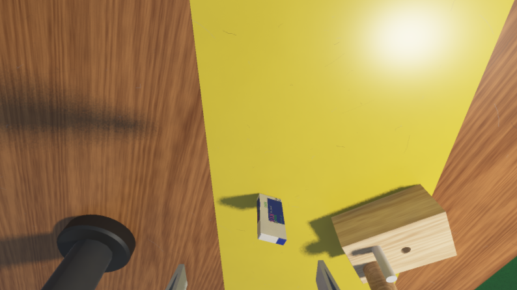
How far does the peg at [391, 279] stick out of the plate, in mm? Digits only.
35
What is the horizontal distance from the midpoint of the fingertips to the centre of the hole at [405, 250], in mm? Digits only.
216
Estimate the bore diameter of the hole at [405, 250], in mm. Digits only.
11
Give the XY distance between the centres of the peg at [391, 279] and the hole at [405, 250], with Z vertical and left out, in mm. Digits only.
34
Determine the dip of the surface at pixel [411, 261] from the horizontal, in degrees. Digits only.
0
